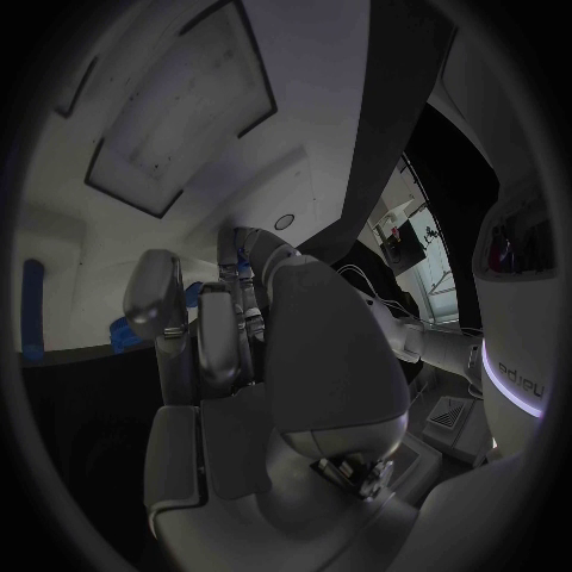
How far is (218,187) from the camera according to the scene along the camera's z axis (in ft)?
0.288

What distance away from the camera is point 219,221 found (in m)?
0.110

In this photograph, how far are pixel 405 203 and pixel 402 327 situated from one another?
4.510 ft

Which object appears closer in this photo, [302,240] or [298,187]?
[298,187]

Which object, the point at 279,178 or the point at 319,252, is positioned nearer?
the point at 279,178

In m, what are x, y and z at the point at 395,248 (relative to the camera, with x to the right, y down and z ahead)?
(1.169, -0.305, 1.397)

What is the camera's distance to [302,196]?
0.131 m

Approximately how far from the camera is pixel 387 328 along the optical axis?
1.231 ft

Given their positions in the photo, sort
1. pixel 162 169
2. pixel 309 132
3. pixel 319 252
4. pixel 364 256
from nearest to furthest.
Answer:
pixel 162 169, pixel 309 132, pixel 319 252, pixel 364 256

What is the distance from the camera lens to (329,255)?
45.3 cm

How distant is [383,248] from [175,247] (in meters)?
1.849

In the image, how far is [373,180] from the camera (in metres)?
0.182

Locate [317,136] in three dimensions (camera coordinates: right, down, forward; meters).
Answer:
(0.024, -0.079, 0.088)

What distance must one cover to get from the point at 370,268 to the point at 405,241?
55.6 cm

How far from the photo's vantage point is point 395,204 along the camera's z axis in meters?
1.179

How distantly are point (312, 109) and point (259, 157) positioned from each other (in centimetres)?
3.9

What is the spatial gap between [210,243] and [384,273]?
1.402m

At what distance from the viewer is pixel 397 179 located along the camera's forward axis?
1.208 metres

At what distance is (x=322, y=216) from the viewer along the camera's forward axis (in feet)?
0.662

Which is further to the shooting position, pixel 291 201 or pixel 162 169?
pixel 291 201

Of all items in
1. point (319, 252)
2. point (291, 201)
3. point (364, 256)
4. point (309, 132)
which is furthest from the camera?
point (364, 256)

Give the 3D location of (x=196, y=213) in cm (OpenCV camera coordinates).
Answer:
(-5.7, -3.8, 9.4)
